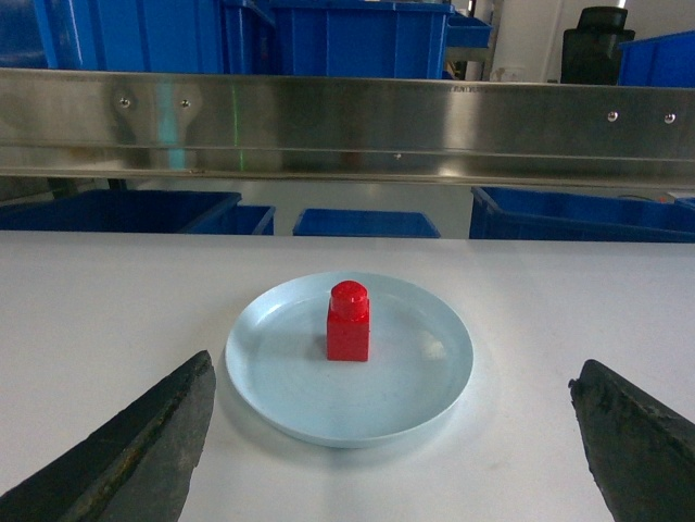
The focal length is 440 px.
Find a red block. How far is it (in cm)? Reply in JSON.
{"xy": [349, 309], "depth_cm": 31.4}
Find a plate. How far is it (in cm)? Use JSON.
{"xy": [327, 402], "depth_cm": 30.1}
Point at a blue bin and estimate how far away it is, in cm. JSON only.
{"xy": [414, 227], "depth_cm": 131.6}
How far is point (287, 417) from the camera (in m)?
0.29
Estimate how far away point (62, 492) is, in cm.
6.1
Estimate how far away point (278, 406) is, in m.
0.30
